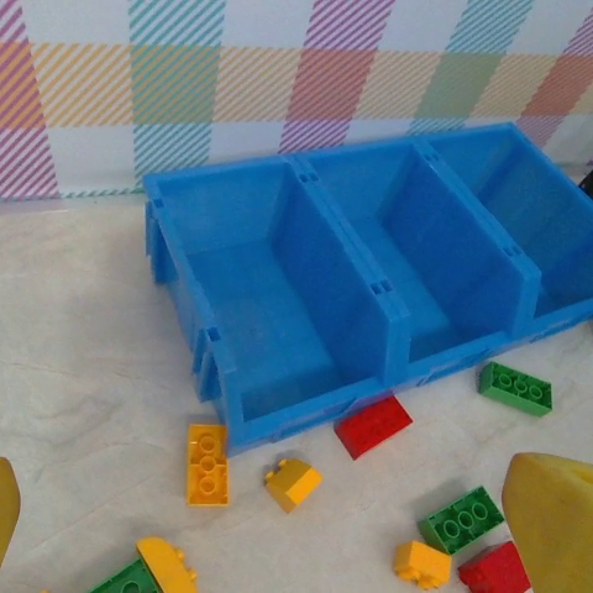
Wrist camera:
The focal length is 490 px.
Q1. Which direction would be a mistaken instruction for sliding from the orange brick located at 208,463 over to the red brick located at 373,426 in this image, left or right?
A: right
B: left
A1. B

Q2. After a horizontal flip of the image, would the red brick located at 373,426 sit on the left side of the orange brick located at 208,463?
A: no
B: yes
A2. B

